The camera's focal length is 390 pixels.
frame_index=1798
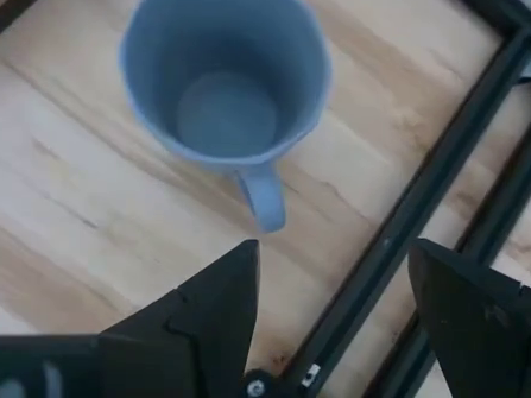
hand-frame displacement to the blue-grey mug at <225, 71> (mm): left by 59 / up by 37 / forward by 167
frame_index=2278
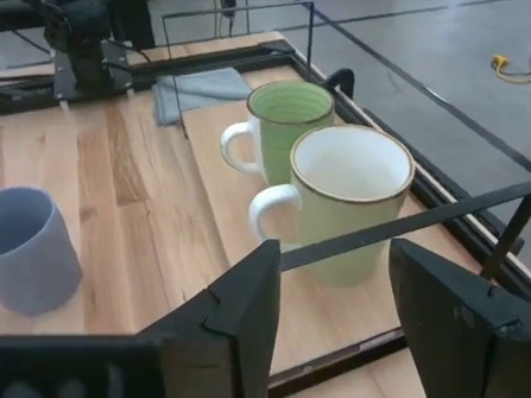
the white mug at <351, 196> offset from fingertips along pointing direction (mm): 162
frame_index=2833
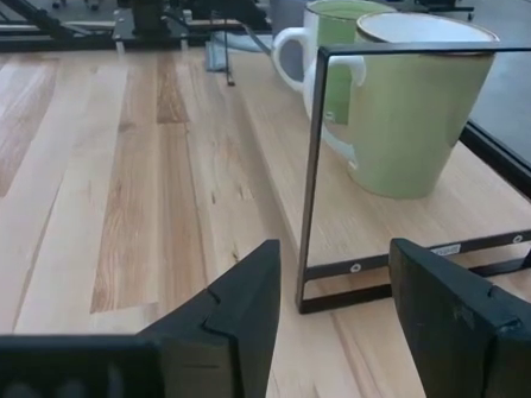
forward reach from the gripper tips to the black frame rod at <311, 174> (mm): 96
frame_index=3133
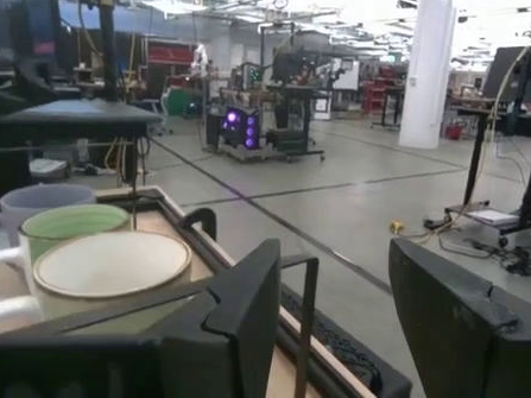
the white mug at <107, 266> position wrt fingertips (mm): left by 136 / down by 83 / forward by 121
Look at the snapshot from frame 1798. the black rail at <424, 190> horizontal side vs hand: right
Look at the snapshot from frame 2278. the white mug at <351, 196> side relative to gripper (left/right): right
